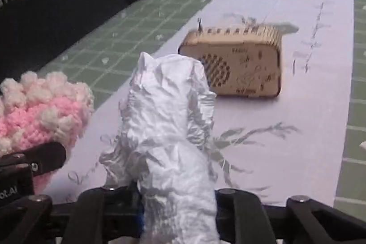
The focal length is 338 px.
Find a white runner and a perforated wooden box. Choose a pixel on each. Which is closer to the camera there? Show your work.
White runner: pixel (319, 44), depth ≈ 45.5 cm
Perforated wooden box: pixel (234, 67), depth ≈ 36.6 cm
Compare the depths: 36.6 < 45.5
Answer: perforated wooden box
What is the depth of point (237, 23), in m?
0.568
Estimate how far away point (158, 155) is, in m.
0.111
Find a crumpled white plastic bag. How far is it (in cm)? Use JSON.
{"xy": [171, 152], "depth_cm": 11.3}
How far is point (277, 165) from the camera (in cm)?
29.2
